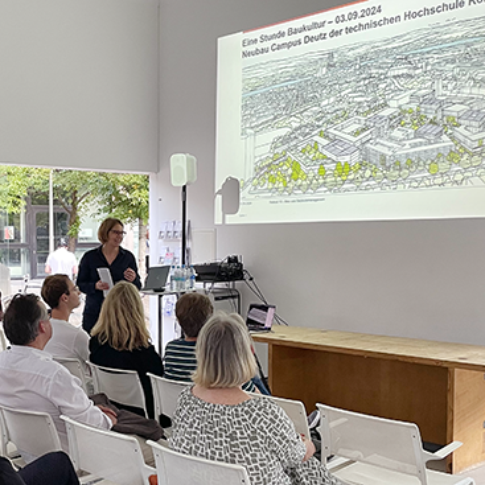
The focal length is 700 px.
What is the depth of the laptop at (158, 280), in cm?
640.6
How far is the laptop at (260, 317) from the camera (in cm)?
548.4
